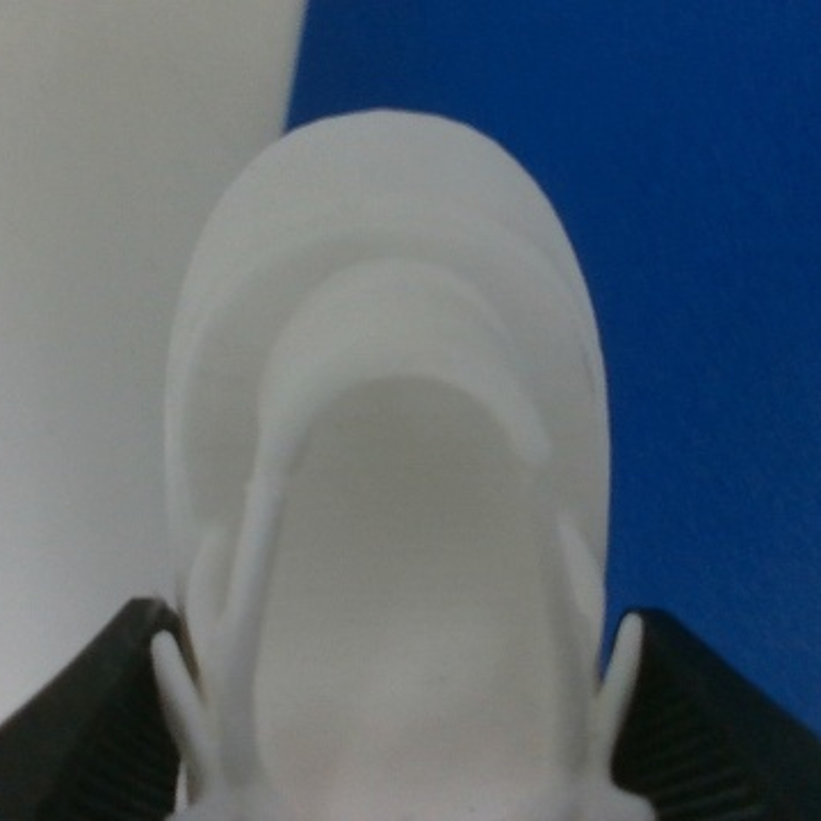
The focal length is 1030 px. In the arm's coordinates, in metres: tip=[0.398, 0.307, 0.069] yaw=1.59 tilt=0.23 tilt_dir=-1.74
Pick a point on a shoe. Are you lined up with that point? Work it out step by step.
Shoe: pixel (391, 523)
Where the gripper would land: (400, 655)
Gap right in the picture: about -0.003 m
Gap up in the picture: about 0.015 m
Picture right, in the arm's axes = (cos(yaw), sin(yaw)) = (cos(1.59), sin(1.59)) = (-0.019, 1.000)
Picture up, in the arm's axes = (-sin(yaw), cos(yaw)) = (-1.000, -0.019)
Move = gap right * picture right + gap up * picture up = -0.003 * (-0.019, 1.000) + 0.015 * (-1.000, -0.019) = (-0.015, -0.003) m
Goal = tip + move = (0.398, 0.307) + (-0.015, -0.003) = (0.383, 0.304) m
Distance to move = sqrt((-0.015)^2 + (-0.003)^2) = 0.015 m
Lined up (within 0.02 m)? 0.015 < 0.02, so yes
